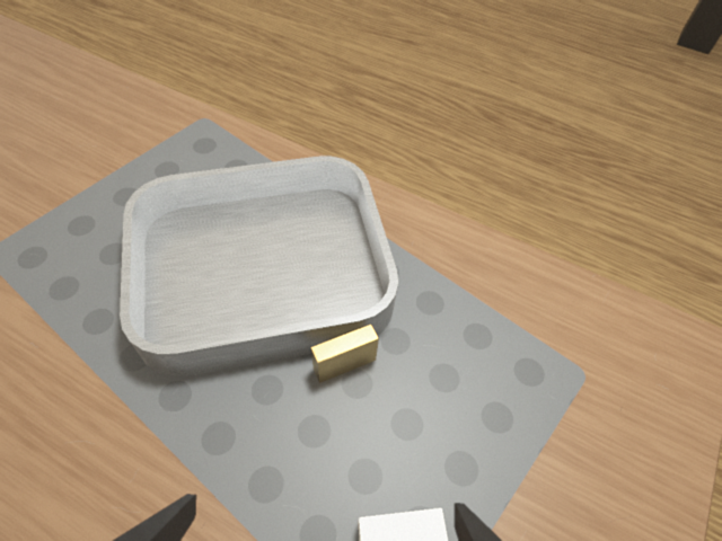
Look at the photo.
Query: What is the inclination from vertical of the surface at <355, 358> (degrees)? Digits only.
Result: 0
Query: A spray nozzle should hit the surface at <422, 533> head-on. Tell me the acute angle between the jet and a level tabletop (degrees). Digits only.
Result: 90
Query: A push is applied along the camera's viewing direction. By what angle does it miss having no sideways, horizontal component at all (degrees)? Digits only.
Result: 35
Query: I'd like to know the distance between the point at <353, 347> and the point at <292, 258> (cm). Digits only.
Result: 14
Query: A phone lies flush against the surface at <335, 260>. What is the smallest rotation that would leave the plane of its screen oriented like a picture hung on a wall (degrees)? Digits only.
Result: 90
